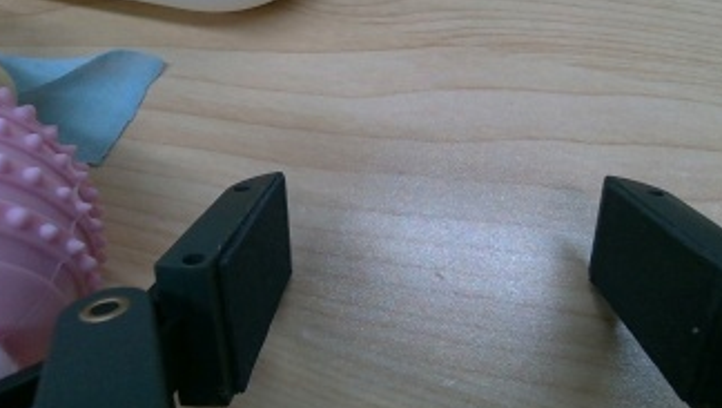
Question: What distance separates the spot at pixel (553, 368) from the camera? Answer in a sentence.
Answer: The camera is 9.3 cm from the spot at pixel (553, 368).

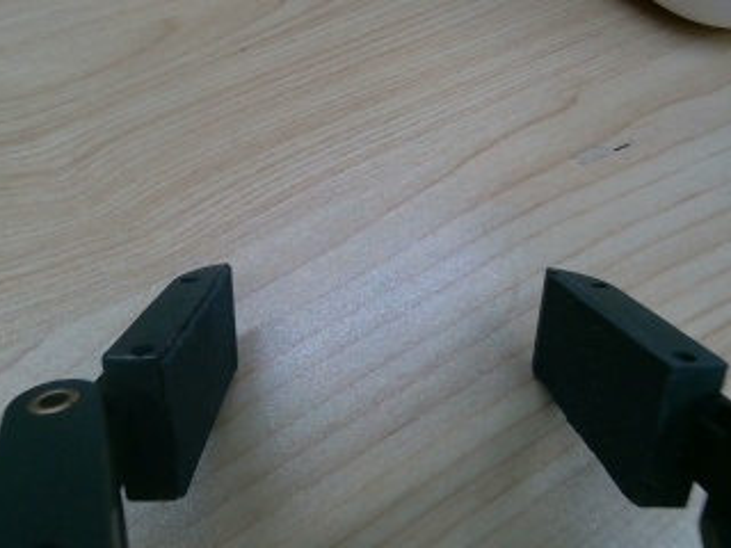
Question: What distance separates the spot at pixel (282, 446) from the camera? Answer in a sentence.
Answer: The camera is 9.8 cm from the spot at pixel (282, 446).

